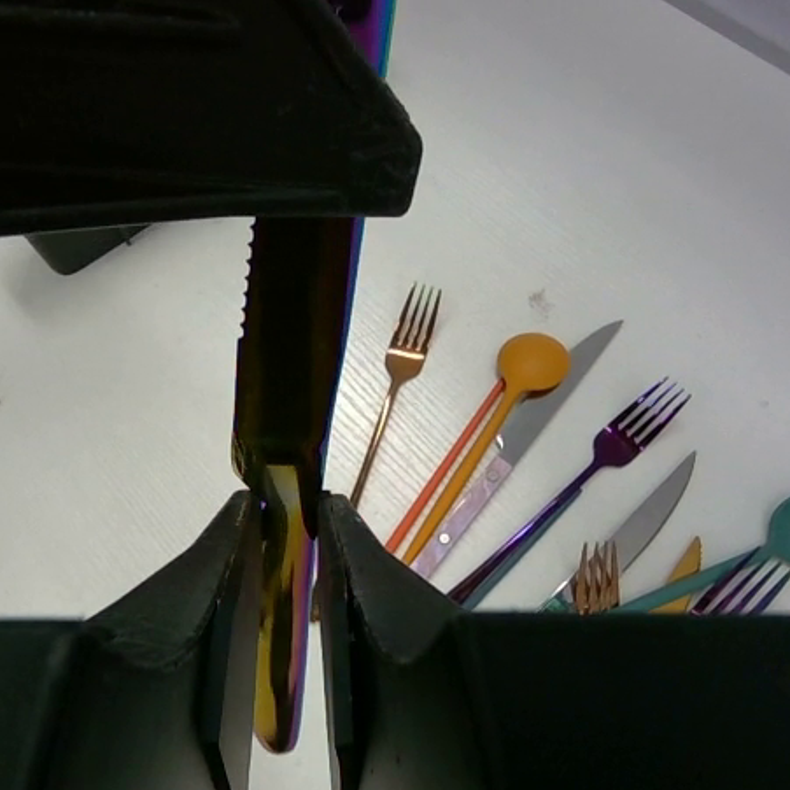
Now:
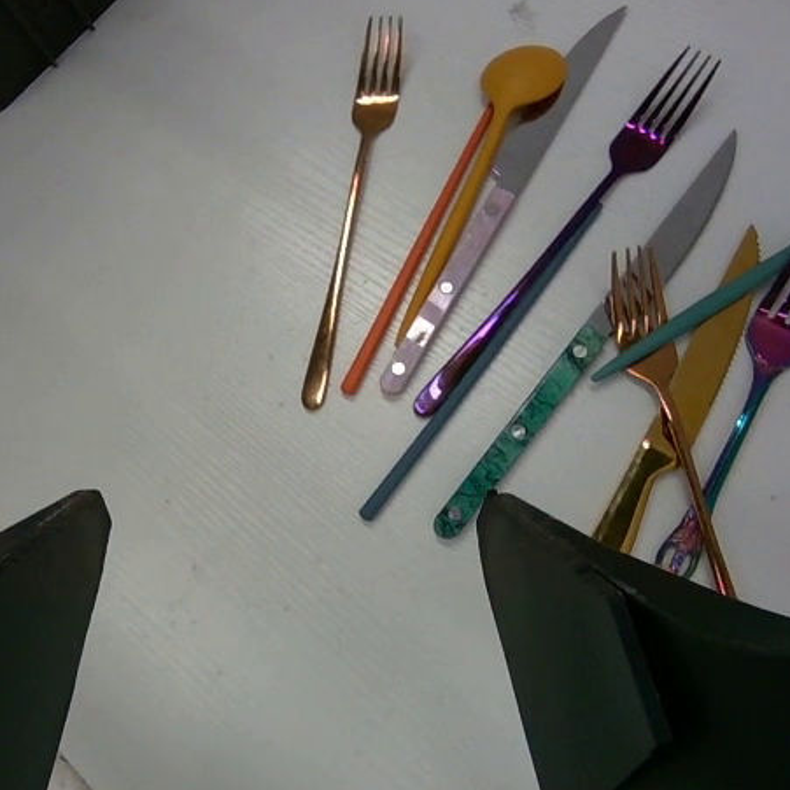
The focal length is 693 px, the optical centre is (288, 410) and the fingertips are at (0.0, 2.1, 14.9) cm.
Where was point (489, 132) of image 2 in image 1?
[498, 406]
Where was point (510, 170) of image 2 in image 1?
[511, 442]
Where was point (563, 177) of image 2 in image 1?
[554, 455]
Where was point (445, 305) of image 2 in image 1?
[441, 554]
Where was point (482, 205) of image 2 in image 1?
[484, 470]
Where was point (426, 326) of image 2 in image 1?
[422, 568]
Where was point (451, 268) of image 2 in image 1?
[450, 521]
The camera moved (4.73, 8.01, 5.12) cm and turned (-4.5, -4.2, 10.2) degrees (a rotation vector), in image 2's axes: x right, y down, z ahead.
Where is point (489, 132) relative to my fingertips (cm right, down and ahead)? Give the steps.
In image 1: (498, 406)
Lens distortion: small
Without the rotation = (498, 406) rotated by (4.5, 4.2, -10.2) degrees = (547, 308)
Parallax in y = 308 - 132 = 176 px
Pixels from centre = 308 - 410 = -102 px
Depth = (focal length * move down - pixels from centre * move ahead) / parallax = (693 * 8.01 - (-102) * 5.12) / 176 = (5550.93 - (-522.24)) / 176 = 6073.17 / 176 = 34.5 cm
Right of the camera ≈ 10.1 cm
Down from the camera ≈ -14.0 cm
Offset = (right, down, depth) - fingertips = (10.1, -14.0, 34.5) - (0.0, 2.1, 14.9) = (10.1, -16.1, 19.6) cm
Would the fingertips close on that exact spot? no
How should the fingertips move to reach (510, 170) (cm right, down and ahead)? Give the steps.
In image 1: (511, 442)
Lens distortion: small
Without the rotation = (511, 442) rotated by (4.5, 4.2, -10.2) degrees = (566, 342)
Parallax in y = 342 - 170 = 172 px
Pixels from centre = 342 - 410 = -68 px
Depth = (focal length * move down - pixels from centre * move ahead) / parallax = (693 * 8.01 - (-68) * 5.12) / 172 = (5550.93 - (-348.16)) / 172 = 5899.09 / 172 = 34.3 cm
Right of the camera ≈ 11.1 cm
Down from the camera ≈ -12.0 cm
Offset = (right, down, depth) - fingertips = (11.1, -12.0, 34.3) - (0.0, 2.1, 14.9) = (11.1, -14.1, 19.4) cm
Would the fingertips close on that exact spot? no
